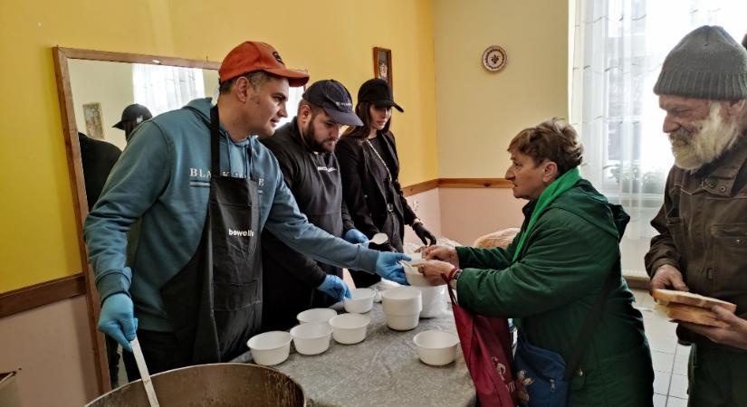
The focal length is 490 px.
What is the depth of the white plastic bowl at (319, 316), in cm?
173.6
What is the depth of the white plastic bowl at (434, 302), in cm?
175.7
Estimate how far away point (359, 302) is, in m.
1.810
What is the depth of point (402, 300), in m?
1.626
